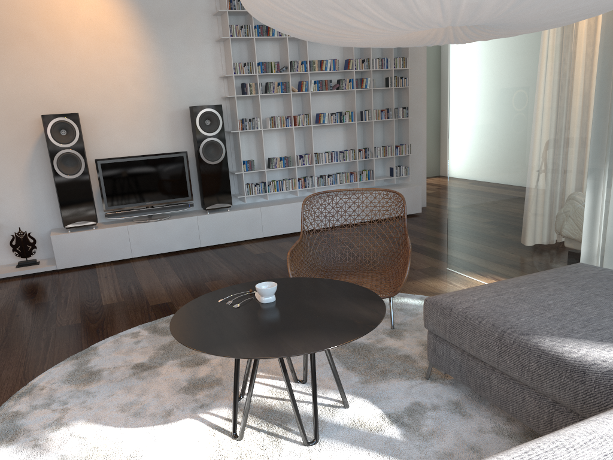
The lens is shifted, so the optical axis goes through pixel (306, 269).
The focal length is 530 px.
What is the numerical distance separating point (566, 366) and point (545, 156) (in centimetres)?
172

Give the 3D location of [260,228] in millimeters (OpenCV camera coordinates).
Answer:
(-462, -417, 5339)

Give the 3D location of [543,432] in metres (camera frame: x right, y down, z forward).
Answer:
(0.81, 0.55, 1.80)

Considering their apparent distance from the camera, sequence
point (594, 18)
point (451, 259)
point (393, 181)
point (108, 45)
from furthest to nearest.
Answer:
point (393, 181) > point (108, 45) > point (451, 259) > point (594, 18)

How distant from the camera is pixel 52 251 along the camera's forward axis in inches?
195

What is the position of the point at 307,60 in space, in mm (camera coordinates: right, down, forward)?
(9, -2076, 5261)

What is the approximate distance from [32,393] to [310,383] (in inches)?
52.7

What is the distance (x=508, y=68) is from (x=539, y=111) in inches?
14.0

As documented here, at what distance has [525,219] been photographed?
10.6 ft

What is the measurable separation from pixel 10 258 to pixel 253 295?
3541 mm

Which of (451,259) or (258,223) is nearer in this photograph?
(451,259)

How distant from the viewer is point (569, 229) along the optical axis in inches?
116

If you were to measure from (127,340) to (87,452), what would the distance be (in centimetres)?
108

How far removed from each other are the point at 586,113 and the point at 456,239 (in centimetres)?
133

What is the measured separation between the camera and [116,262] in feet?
16.0

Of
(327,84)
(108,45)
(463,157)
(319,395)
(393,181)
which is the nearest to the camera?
(319,395)

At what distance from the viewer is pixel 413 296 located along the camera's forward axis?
3487 millimetres

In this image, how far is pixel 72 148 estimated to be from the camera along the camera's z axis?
14.8ft

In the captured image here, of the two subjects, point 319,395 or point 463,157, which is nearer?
point 319,395

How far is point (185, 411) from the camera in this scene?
2.29 m

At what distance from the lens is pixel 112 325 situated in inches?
132

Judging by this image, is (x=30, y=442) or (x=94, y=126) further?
(x=94, y=126)

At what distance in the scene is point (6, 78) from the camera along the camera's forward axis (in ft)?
14.7
